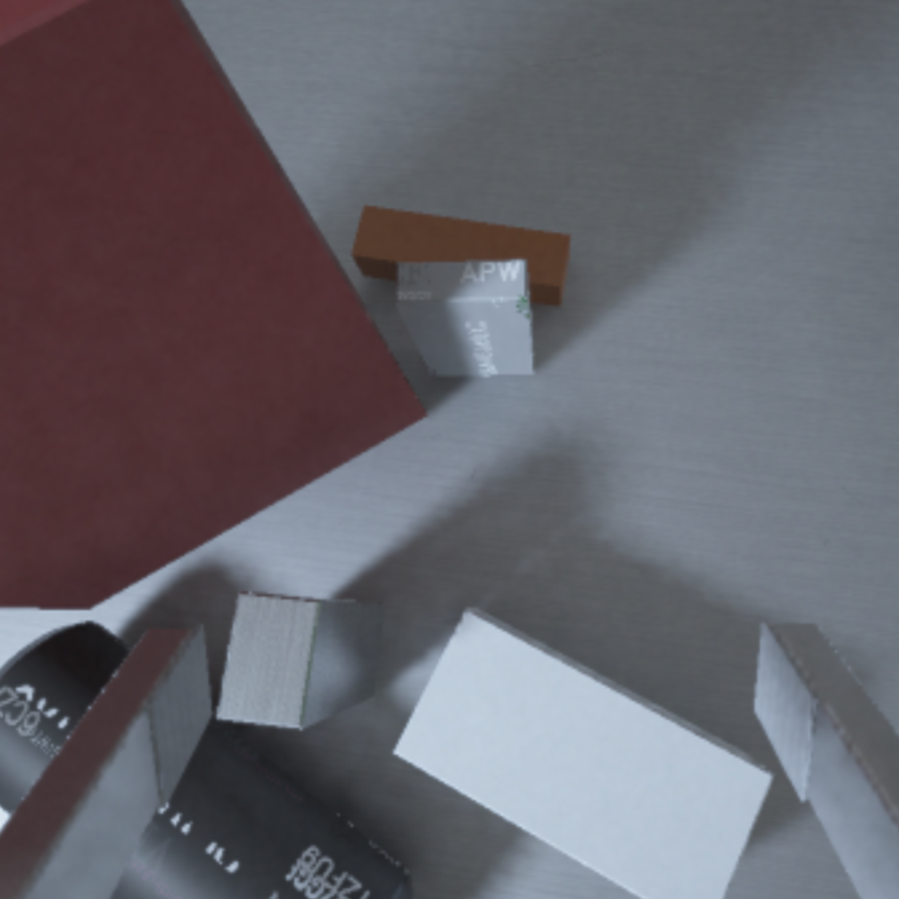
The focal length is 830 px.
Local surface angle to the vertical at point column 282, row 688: 90 deg
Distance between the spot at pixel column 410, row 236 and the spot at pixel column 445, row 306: 0.072 metres
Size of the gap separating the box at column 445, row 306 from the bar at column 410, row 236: 0.016 metres
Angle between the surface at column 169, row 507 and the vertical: 0 deg
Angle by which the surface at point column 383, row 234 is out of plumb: 90 deg
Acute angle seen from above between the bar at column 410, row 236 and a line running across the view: 12 deg
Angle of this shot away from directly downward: 13 deg
